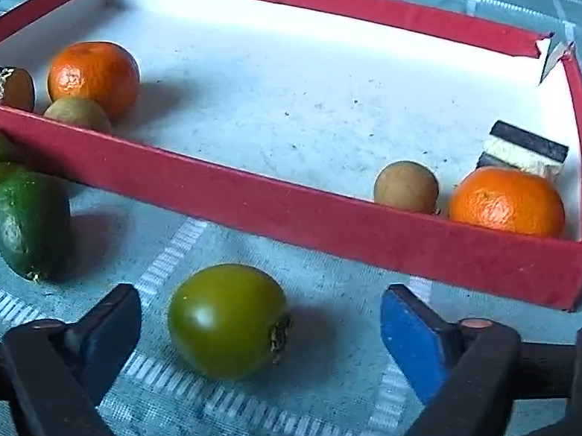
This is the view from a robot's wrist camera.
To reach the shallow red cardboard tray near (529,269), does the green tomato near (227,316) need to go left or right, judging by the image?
right
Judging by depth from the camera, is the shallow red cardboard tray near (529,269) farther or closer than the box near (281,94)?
closer
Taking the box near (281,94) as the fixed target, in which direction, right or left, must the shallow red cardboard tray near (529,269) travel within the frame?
left
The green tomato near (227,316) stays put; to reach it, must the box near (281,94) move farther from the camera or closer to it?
closer
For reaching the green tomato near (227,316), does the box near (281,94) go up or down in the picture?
down
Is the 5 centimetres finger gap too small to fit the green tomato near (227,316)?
no
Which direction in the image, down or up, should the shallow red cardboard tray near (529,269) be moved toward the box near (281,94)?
up
